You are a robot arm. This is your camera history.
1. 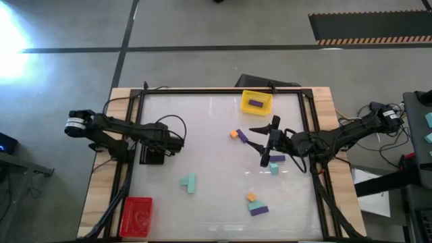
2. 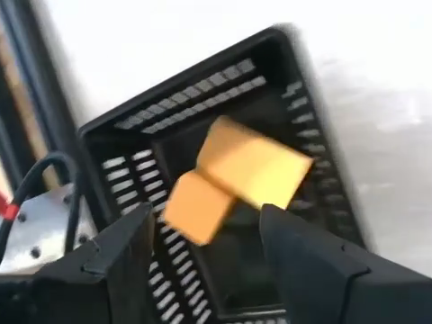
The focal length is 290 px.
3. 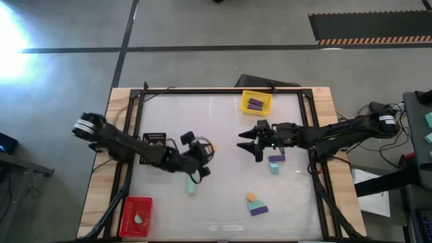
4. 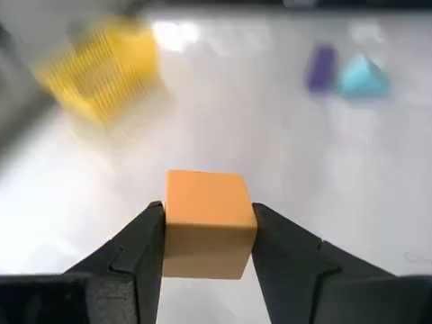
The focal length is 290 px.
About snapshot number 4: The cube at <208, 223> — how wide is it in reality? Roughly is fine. 0.03 m.
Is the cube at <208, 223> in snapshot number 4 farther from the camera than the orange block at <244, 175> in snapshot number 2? No.
